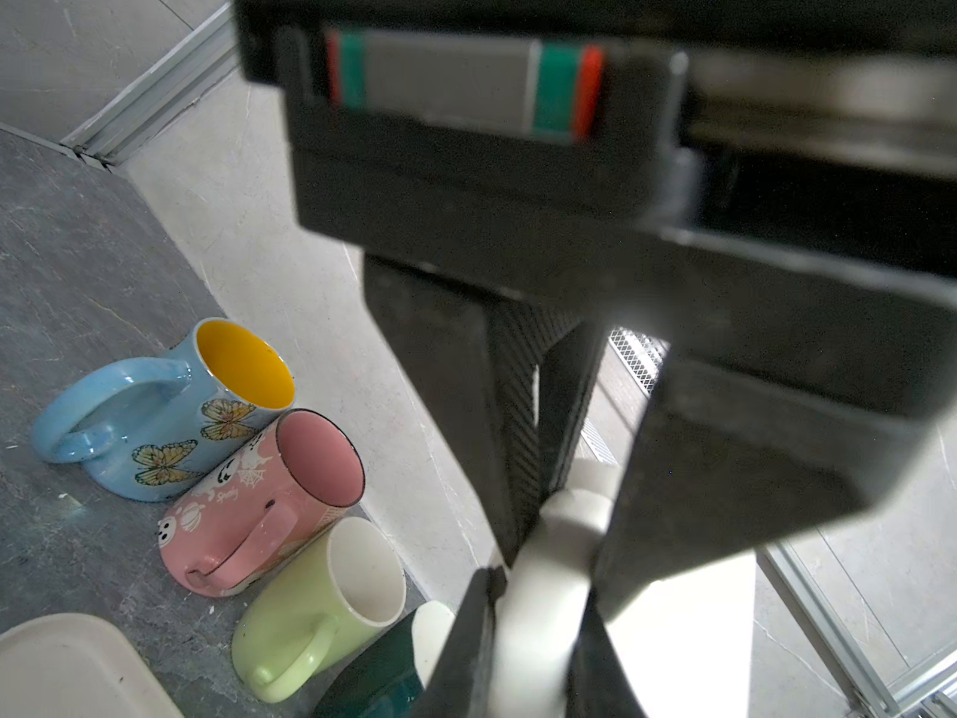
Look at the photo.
farther target (the beige tray at (61,666), the handle at (61,444)): handle
depth of the yellow mug at (332,599) (centimetres): 27.1
object width the yellow mug at (332,599) (centimetres): 7.2
true distance the yellow mug at (332,599) to the beige tray at (61,666) (centimetres): 12.9
